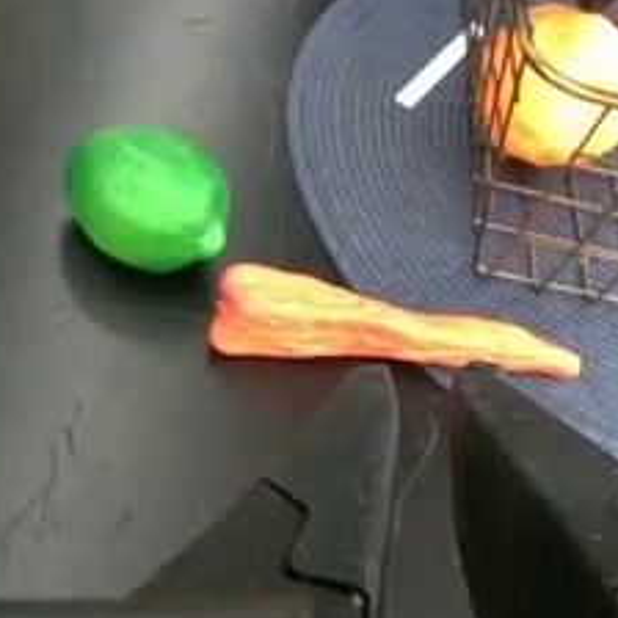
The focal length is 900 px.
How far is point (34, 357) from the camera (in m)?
0.304
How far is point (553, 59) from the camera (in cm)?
41.1
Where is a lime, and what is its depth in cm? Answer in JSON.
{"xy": [147, 188], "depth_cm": 31.6}
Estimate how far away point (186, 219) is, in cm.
31.8
